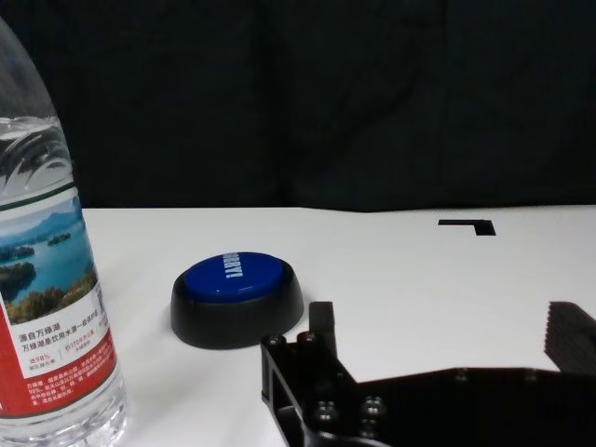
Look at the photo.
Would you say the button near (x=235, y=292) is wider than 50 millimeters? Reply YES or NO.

YES

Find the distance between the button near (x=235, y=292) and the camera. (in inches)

13.3 inches

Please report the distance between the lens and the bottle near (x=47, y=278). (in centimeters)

22.4 centimeters

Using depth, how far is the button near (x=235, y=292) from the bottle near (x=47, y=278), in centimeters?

12.9 centimeters

